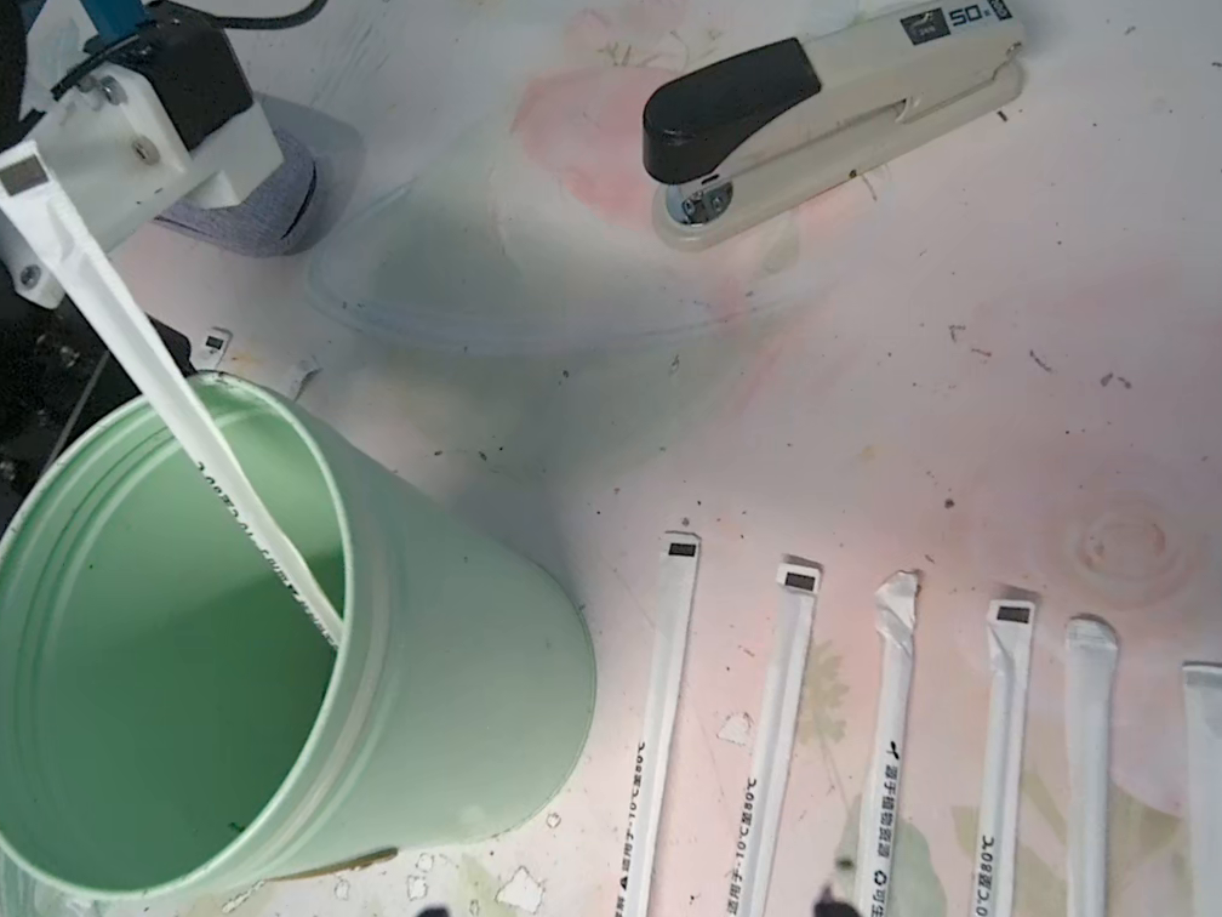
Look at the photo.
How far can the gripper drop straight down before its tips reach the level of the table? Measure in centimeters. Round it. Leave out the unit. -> 20
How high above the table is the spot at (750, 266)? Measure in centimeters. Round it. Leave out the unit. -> 0
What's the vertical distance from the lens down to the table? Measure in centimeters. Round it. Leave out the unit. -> 30
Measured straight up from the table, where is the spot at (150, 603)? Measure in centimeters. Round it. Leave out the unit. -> 11
